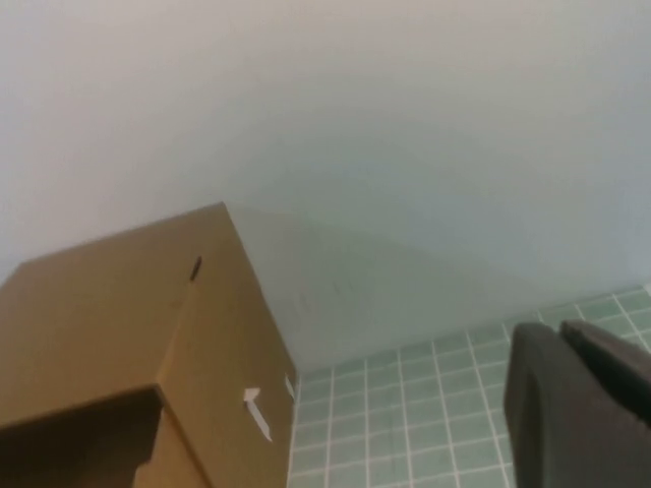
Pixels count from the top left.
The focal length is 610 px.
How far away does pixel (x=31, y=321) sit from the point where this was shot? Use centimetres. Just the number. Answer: 64.2
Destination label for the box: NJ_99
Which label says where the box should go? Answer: The box should go to NJ_99.
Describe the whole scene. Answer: A brown cardboard box stands on the left in front of a plain, pale wall. Beside it is a green surface marked with a grid of light lines, and a dark, blurry shape intrudes at the lower right.
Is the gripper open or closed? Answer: It isn't clear from this photo whether the gripper is open or closed.
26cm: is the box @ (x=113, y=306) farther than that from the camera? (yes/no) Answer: yes
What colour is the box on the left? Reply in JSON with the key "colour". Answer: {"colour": "brown"}
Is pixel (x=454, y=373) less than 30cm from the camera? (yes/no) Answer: no
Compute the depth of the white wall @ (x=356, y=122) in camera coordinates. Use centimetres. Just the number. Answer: 70.3
